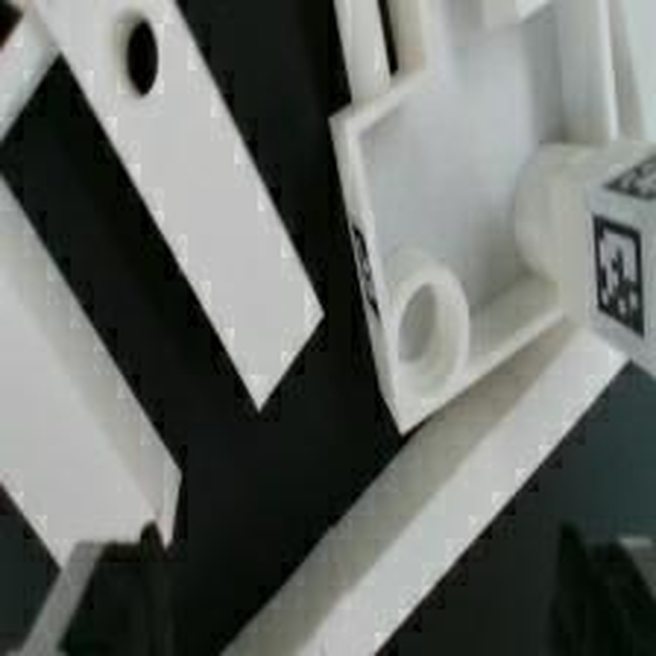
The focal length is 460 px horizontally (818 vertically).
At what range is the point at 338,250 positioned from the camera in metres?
0.193

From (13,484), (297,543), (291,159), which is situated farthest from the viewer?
(297,543)

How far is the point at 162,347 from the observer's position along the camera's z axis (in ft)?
0.606

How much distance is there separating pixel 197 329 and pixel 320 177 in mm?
60

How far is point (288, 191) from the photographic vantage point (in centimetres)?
18.6

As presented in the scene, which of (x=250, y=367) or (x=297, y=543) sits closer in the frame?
(x=250, y=367)

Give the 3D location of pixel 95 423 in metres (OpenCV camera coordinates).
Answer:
(-0.080, 0.019, 0.156)

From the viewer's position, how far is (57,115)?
166 millimetres

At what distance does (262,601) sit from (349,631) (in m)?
0.045

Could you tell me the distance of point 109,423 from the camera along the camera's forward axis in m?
0.163

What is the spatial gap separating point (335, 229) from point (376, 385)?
4.4 centimetres

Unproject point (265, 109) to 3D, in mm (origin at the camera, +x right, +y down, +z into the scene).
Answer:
(-26, -46, 179)

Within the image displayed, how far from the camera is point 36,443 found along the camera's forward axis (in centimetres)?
15.3

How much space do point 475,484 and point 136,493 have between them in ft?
0.426

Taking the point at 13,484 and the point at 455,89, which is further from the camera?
the point at 455,89

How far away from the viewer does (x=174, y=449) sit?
192 mm

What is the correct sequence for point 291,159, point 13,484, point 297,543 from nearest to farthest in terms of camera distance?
point 13,484, point 291,159, point 297,543

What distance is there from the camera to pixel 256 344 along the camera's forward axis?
0.534 ft

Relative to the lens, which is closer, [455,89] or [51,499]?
[51,499]

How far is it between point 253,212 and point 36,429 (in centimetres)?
8.1

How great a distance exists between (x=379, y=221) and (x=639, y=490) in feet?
0.551

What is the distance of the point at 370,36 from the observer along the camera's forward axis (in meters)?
0.164

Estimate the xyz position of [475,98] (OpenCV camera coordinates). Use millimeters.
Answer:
(60, -53, 194)
